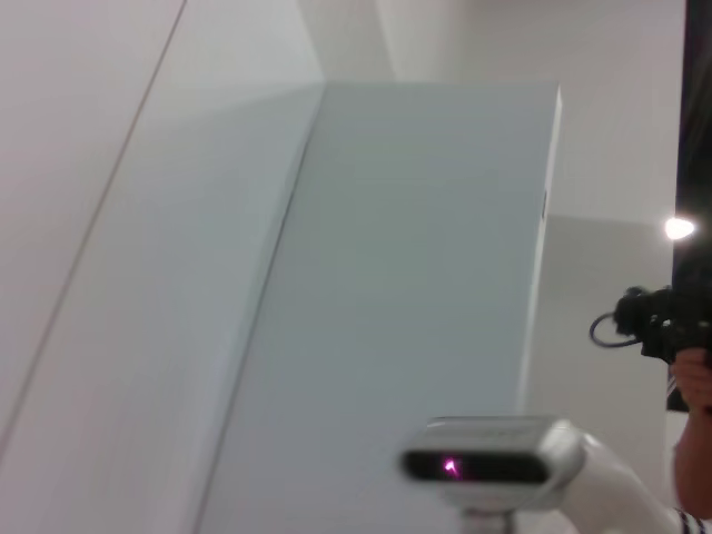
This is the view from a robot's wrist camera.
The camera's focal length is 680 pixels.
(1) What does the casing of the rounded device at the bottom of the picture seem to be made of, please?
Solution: It seems to be made of silvery metal or metallic-looking plastic.
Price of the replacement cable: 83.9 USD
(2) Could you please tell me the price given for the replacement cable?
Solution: The replacement cable is priced at 83.9 USD.
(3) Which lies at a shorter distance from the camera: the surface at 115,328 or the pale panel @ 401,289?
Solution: the surface at 115,328
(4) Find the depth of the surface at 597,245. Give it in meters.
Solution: 2.155 metres
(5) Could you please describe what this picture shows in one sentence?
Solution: A silver camera-like device with a dark front and a small pink light is in front of large pale panels and walls, while a hand at the right holds up a black device near a bright light.
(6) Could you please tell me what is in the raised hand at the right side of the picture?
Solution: A black device with a cable
